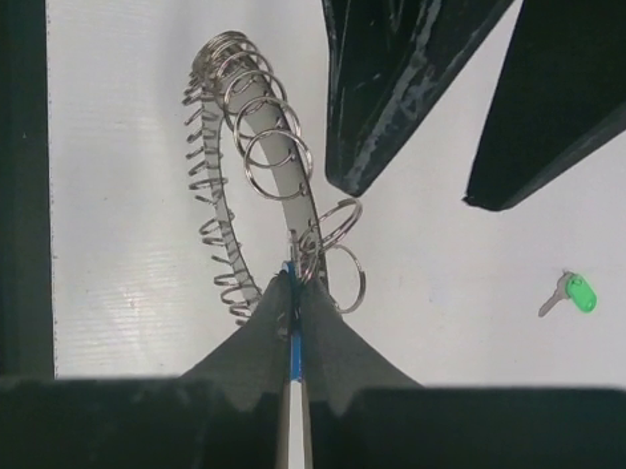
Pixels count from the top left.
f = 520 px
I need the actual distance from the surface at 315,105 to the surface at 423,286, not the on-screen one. Approx. 18.0 centimeters.
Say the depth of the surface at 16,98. Approx. 32.1 centimeters.
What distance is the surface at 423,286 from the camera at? Approx. 45.1 centimeters.
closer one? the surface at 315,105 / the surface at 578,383 The surface at 315,105.
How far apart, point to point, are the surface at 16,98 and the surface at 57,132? Approx. 3.1 centimeters.
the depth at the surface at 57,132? Approx. 33.2 centimeters.
